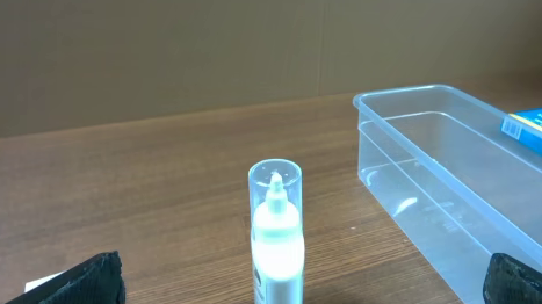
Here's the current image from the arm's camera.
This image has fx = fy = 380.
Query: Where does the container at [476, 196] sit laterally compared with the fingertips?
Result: It's 11.4 centimeters right.
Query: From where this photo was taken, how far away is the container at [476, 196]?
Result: The camera is 25.2 centimeters from the container at [476, 196].
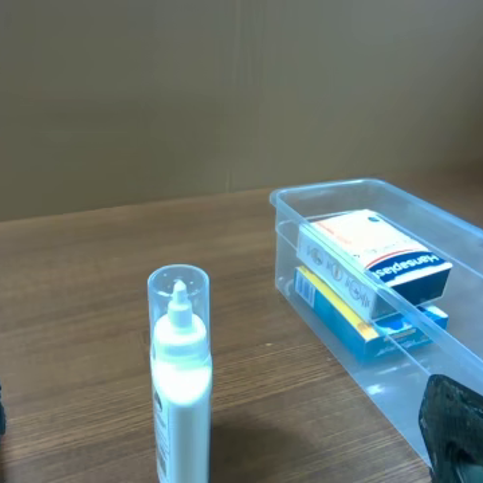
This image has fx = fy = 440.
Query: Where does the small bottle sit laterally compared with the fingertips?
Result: It's 1.3 centimeters left.
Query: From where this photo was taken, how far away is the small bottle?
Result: The camera is 18.7 centimeters from the small bottle.
